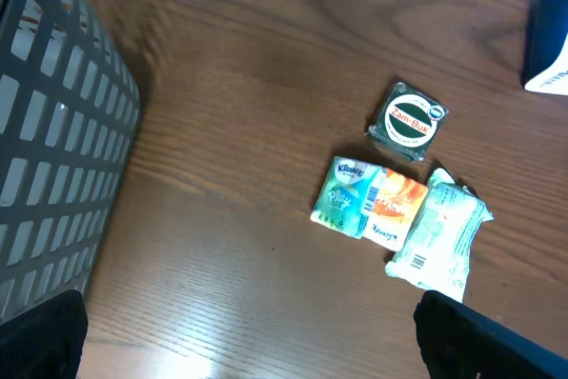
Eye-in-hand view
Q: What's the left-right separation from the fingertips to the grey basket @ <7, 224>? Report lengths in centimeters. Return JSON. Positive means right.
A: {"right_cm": -13.1}
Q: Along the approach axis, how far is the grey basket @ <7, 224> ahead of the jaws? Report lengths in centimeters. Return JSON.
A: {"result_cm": 8.7}
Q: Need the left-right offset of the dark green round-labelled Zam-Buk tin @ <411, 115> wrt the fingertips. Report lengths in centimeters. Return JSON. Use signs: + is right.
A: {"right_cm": 17.3}
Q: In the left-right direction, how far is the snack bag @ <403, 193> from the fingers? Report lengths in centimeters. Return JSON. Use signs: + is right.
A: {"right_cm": 16.0}
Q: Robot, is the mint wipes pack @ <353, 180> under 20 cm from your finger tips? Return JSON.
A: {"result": false}
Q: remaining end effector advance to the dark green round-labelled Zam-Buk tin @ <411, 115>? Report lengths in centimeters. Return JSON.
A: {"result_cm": 28.7}
